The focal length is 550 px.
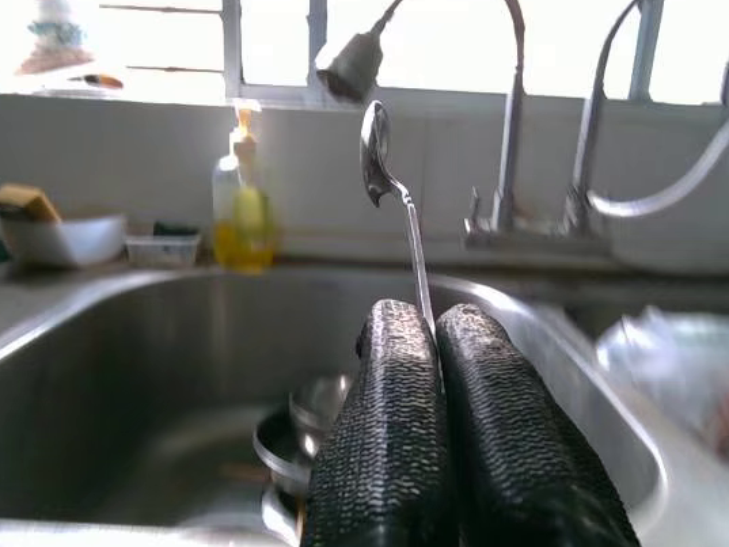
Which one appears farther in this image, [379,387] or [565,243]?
[565,243]

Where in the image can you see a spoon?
[384,175]

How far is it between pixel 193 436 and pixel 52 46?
661 mm

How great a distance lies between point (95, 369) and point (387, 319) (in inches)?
19.69

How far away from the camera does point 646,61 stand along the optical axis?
721 millimetres

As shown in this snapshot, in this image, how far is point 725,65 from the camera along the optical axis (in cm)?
71.8

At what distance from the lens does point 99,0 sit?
2.760ft

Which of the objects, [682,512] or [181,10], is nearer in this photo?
[682,512]

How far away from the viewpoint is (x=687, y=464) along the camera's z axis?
11.96 inches

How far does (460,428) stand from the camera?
0.225 feet

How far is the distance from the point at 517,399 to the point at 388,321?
0.03 meters

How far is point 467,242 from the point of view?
58.8 centimetres

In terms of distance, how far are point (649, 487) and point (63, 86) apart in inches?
36.72

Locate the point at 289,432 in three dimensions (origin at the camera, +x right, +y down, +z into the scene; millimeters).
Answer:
(-83, 176, 616)

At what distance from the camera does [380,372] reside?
0.07 metres

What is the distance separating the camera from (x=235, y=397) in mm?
657

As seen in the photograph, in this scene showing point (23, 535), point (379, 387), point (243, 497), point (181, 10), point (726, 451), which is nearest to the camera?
point (379, 387)

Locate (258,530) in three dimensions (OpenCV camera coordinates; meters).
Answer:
(-0.097, 0.234, 0.506)
